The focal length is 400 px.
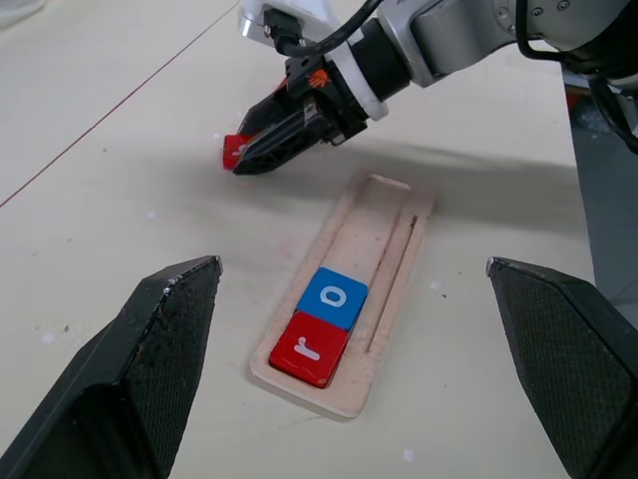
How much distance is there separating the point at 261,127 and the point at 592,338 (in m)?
0.26

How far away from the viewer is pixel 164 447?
70 millimetres

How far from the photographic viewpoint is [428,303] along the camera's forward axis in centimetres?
22.1

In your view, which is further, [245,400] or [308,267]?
[308,267]

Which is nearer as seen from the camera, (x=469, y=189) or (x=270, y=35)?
(x=270, y=35)

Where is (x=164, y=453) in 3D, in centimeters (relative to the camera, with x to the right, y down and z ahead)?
(-2.7, 3.8, 7.0)

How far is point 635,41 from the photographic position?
0.681ft

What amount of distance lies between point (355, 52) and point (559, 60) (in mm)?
126

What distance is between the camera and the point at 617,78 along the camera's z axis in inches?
9.01

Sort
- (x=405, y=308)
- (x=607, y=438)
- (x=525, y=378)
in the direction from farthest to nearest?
(x=405, y=308), (x=525, y=378), (x=607, y=438)

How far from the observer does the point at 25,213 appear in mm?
247

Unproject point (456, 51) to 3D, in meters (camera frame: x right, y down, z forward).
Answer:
(0.081, -0.112, 0.229)

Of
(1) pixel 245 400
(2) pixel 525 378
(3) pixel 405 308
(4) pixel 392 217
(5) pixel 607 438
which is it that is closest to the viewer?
(5) pixel 607 438

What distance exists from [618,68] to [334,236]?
0.19 metres

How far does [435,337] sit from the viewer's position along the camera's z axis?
20.8cm

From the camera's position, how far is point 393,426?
0.18 metres

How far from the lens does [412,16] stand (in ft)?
0.74

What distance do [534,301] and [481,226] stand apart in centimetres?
19.4

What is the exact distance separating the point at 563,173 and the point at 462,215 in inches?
4.29

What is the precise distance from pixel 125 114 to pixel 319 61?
0.18 meters

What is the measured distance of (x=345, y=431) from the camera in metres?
0.18

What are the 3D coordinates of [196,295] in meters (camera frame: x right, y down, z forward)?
(-0.027, 0.012, 0.086)
